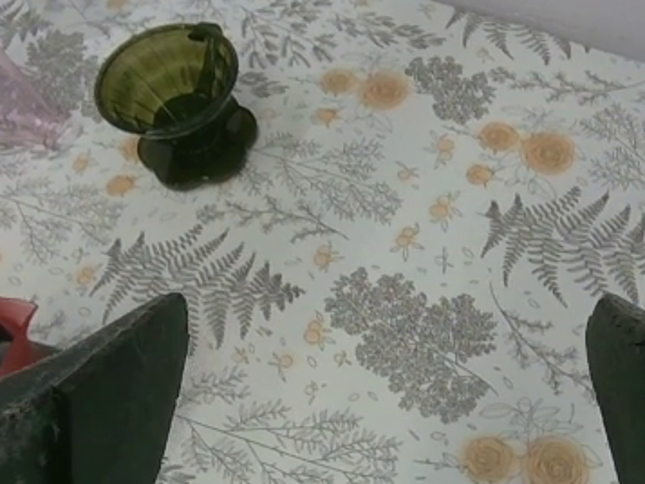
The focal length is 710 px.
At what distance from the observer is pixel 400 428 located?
0.450 m

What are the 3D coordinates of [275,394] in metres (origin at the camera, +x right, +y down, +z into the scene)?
(-0.030, 0.101, 0.475)

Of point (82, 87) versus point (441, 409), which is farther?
point (82, 87)

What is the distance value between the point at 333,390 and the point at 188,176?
0.687 ft

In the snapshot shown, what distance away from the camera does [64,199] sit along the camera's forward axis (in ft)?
1.925

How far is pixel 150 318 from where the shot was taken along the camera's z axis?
0.439 feet

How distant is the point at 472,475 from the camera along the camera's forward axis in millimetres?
428

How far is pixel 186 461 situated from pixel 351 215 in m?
0.205

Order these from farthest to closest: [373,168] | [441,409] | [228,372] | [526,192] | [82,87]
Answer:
[82,87] > [373,168] > [526,192] > [228,372] > [441,409]

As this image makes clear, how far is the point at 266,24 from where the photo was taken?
65.3 cm

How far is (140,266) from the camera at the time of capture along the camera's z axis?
543 mm

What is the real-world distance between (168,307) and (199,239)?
0.407m

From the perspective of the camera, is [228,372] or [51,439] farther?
[228,372]

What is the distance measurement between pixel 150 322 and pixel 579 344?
1.260 feet

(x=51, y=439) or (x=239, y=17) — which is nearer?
(x=51, y=439)

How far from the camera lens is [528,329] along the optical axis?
467 mm

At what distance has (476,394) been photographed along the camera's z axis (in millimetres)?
452

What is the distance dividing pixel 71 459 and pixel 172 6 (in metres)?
0.646

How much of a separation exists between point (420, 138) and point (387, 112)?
38 millimetres

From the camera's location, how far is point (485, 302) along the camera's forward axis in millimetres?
482

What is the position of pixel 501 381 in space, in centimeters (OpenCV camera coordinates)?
(11.7, 9.1, 45.3)

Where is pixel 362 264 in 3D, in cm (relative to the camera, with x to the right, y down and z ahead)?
(3.0, 1.6, 51.3)

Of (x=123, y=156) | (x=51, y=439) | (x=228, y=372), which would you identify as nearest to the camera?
(x=51, y=439)
